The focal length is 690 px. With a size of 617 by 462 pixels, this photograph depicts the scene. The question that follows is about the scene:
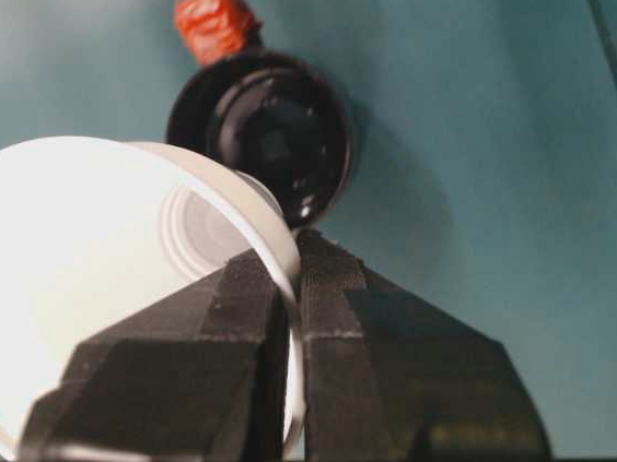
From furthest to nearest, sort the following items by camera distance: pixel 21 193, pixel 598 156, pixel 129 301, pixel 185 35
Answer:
pixel 598 156 > pixel 185 35 > pixel 129 301 > pixel 21 193

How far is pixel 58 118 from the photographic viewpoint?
13.43 inches

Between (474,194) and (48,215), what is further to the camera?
(474,194)

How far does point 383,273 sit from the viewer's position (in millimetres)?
325

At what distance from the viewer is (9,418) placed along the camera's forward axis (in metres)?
0.133

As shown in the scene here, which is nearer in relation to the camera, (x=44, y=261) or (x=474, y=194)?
(x=44, y=261)

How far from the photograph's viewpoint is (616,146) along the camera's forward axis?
0.991 ft

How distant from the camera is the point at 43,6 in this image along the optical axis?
33.5 cm

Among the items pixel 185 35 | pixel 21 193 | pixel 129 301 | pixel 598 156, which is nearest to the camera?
pixel 21 193

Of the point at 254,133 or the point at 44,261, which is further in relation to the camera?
the point at 254,133

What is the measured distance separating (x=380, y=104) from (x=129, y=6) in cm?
12.8

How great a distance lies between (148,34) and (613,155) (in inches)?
8.75

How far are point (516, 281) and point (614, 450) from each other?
0.097 meters

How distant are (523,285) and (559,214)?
3.7cm

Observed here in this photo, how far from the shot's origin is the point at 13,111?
1.130 feet

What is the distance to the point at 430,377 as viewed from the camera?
62 millimetres

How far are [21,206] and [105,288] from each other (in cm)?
2.7

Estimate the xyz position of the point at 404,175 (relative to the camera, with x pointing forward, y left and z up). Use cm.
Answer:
(31.8, -4.4, 2.6)

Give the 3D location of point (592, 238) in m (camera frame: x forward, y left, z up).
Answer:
(0.309, -0.130, -0.003)

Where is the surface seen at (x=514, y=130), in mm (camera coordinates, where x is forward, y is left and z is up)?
(308, -93, 46)

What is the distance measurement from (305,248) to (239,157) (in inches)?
7.97

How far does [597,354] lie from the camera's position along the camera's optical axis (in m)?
0.316

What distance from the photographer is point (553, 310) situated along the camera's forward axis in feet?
1.036
